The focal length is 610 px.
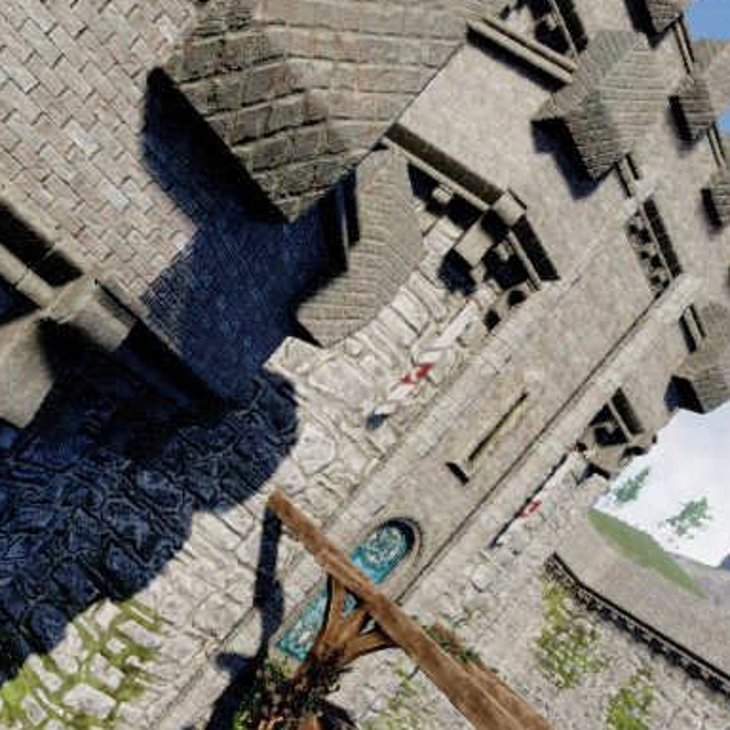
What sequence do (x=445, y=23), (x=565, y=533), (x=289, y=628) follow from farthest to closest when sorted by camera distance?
(x=565, y=533)
(x=289, y=628)
(x=445, y=23)

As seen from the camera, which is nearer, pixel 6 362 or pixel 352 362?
pixel 6 362

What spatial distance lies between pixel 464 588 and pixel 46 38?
13266 mm

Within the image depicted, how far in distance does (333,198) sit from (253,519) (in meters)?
6.66

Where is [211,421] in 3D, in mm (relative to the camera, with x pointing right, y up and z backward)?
(-1942, -728, -7451)

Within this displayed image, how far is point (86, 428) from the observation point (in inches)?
241

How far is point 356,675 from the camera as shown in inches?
485

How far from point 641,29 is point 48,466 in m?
17.3

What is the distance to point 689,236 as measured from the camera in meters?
19.9

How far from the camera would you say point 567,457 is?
48.8ft

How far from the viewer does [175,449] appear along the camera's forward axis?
10945mm

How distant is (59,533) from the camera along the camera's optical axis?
10494mm

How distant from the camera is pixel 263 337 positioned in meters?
7.28

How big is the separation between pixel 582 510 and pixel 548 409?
889 cm

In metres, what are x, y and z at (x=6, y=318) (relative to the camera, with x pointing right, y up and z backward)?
(-2.81, 0.36, -4.54)

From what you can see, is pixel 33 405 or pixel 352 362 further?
pixel 352 362

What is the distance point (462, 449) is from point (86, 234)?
976 cm

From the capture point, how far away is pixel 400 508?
12.5 meters

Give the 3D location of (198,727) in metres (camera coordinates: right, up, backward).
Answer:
(-3.37, -7.39, -11.13)

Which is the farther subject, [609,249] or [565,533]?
[565,533]

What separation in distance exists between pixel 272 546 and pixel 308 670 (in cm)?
365

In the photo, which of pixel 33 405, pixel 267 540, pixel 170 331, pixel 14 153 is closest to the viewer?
pixel 14 153

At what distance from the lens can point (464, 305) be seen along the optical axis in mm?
12253
